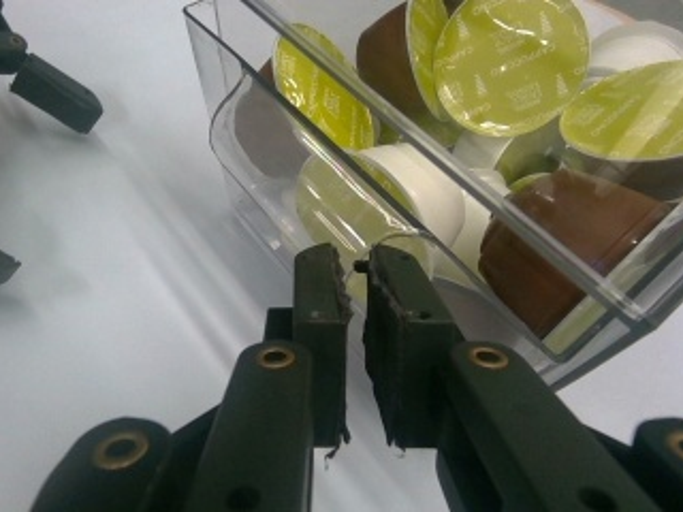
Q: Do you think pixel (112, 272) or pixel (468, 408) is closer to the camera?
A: pixel (468, 408)
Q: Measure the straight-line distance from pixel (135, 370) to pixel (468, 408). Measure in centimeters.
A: 16.0
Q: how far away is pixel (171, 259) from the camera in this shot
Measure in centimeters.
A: 21.3
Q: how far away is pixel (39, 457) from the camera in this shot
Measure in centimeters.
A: 16.5
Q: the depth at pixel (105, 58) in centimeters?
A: 28.7
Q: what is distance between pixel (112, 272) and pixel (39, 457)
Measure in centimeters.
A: 8.0
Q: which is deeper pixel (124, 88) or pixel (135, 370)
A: pixel (124, 88)
